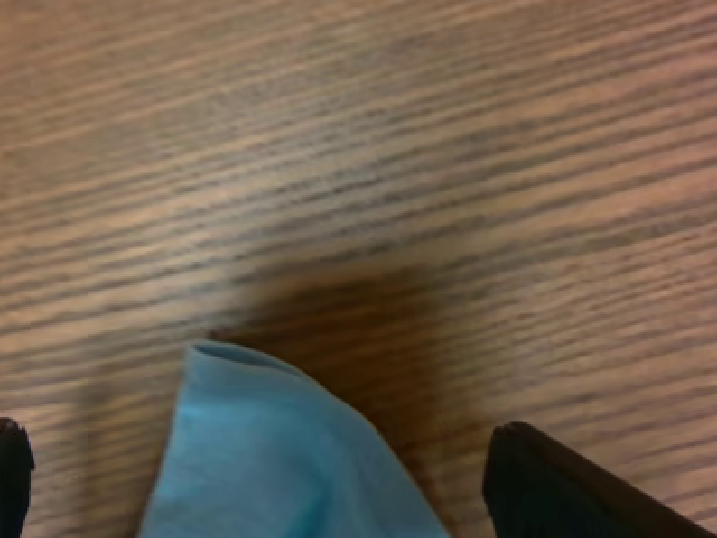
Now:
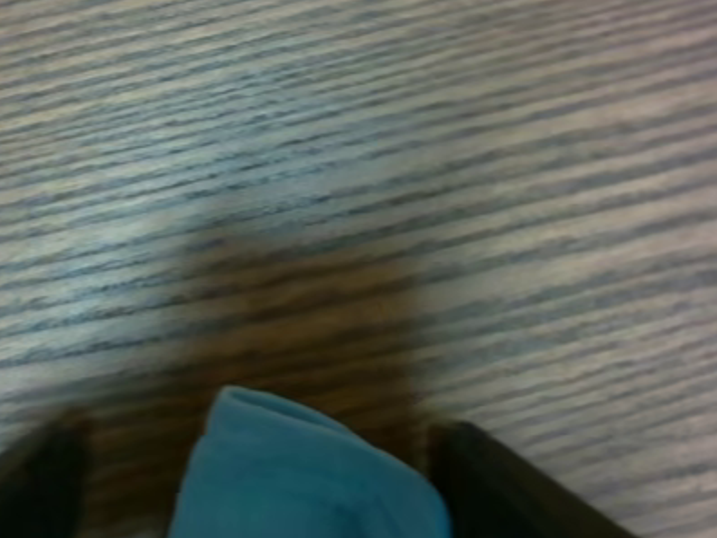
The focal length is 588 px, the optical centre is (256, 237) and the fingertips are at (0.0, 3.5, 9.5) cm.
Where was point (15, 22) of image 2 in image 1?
[42, 61]
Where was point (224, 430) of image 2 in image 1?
[196, 376]
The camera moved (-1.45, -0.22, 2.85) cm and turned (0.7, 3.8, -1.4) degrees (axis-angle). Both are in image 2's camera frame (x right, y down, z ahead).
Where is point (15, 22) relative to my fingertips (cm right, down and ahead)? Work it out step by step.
In image 1: (42, 61)
Lens distortion: small
Without the rotation = (42, 61) rotated by (-0.7, -3.8, 1.4) degrees = (2, 58)
Parallax in y = 58 - 22 = 36 px
Pixels from centre = 58 - 237 = -179 px
Depth = (focal length * move down - pixels from centre * move ahead) / parallax = (588 * (-0.22) - (-179) * 2.85) / 36 = (-129.36 - (-510.15)) / 36 = 380.79 / 36 = 10.6 cm
Right of the camera = (x - centre x) * depth / focal length = (15 - 256) * 10.6 / 588 = -4.3 cm
Down from the camera = (y - centre y) * depth / focal length = (22 - 237) * 10.6 / 588 = -3.9 cm
Offset = (right, down, depth) - fingertips = (-4.3, -3.9, 10.6) - (0.0, 3.5, 9.5) = (-4.3, -7.4, 1.1) cm
Would closing now pinch that exact spot? no
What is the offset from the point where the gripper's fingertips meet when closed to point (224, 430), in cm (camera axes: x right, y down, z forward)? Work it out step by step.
In image 1: (196, 376)
Lens distortion: small
Without the rotation = (196, 376) rotated by (-0.7, -3.8, 1.4) degrees = (153, 383)
Parallax in x = 153 - 224 = -71 px
Pixels from centre = 153 - 256 = -103 px
Depth = (focal length * move right - pixels from centre * move ahead) / parallax = (588 * (-1.45) - (-103) * 2.85) / (-71) = (-852.6 - (-293.55)) / (-71) = -559.05 / (-71) = 7.9 cm
Right of the camera = (x - centre x) * depth / focal length = (224 - 256) * 7.9 / 588 = -0.4 cm
Down from the camera = (y - centre y) * depth / focal length = (430 - 237) * 7.9 / 588 = 2.6 cm
Offset = (right, down, depth) - fingertips = (-0.4, 2.6, 7.9) - (0.0, 3.5, 9.5) = (-0.4, -0.9, -1.6) cm
Would closing now pinch that exact spot? maybe
